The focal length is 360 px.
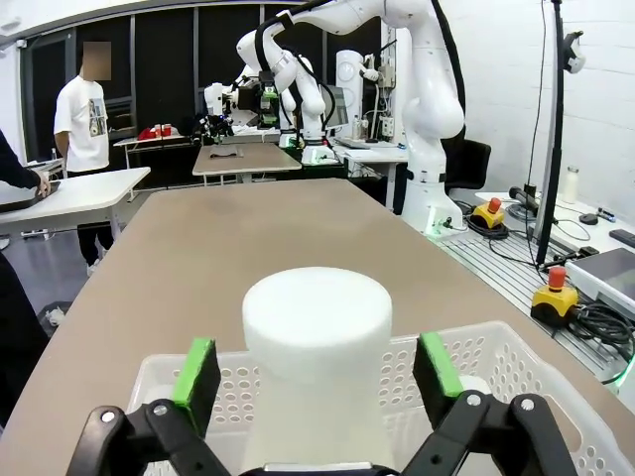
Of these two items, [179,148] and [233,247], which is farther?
[179,148]

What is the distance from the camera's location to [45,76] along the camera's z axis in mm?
3266

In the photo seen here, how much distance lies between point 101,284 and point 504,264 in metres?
0.897

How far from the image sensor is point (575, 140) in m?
2.209

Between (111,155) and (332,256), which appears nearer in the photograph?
(332,256)

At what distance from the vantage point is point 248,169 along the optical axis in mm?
1855

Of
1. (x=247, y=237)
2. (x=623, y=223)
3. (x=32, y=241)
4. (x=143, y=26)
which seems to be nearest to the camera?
(x=247, y=237)

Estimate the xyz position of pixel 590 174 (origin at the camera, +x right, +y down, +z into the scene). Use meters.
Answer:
(2.094, -0.537, 2.127)

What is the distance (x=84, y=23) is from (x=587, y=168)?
552.5cm

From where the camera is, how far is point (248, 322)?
0.118 meters

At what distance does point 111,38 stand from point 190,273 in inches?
180.94

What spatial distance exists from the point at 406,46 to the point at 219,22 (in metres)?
2.515

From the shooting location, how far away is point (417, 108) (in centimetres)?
89.0

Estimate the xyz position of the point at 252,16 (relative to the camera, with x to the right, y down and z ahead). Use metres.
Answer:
(-0.831, -2.989, 3.995)

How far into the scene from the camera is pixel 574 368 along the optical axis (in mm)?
301

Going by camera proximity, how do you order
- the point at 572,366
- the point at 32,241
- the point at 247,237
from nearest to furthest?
the point at 572,366 < the point at 247,237 < the point at 32,241

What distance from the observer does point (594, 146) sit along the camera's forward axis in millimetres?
2044

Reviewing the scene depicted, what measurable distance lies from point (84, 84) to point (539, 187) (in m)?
3.591

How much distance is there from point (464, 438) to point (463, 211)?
1128 mm

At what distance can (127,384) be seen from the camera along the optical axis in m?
0.293

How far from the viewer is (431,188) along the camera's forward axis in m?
0.952

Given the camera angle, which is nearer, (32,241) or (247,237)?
(247,237)

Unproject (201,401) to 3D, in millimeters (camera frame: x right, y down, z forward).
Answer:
(-39, 53, 109)
